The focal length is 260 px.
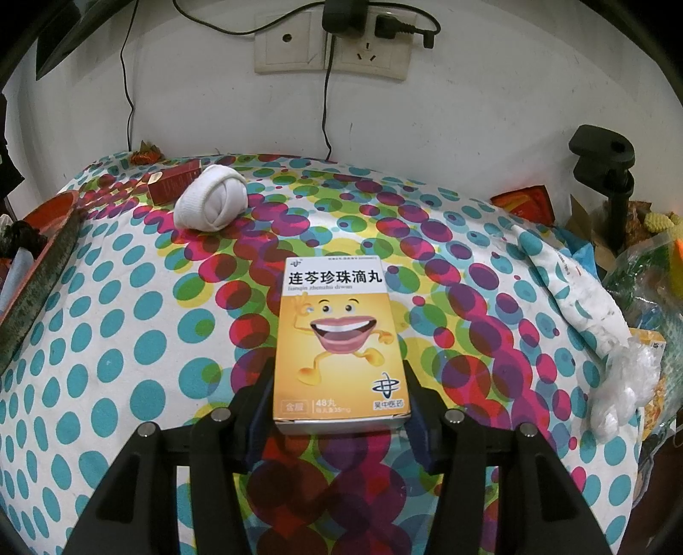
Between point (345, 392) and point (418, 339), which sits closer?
point (345, 392)

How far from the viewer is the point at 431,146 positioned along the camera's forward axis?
0.814 ft

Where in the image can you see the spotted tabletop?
(106,341)

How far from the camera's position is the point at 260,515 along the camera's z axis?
82mm

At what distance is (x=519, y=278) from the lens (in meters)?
0.188

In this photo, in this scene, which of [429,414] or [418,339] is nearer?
[429,414]

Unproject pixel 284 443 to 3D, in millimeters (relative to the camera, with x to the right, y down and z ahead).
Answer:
(-24, 69, 106)

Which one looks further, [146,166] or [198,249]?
[146,166]

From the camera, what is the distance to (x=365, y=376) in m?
0.098

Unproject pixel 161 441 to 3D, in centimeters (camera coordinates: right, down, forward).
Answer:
(-5.6, 4.7, 6.1)

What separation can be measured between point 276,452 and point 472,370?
0.114 meters

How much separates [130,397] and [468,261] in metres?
0.256

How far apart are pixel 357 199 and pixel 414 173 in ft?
0.322

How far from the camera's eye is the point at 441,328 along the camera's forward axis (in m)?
0.152

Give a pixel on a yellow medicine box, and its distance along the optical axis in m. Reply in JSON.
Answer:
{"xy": [339, 341], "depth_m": 0.108}

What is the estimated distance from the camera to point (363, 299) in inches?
4.78

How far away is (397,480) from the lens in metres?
0.096

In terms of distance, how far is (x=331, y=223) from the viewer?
0.212 metres

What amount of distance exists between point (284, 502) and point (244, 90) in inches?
15.18
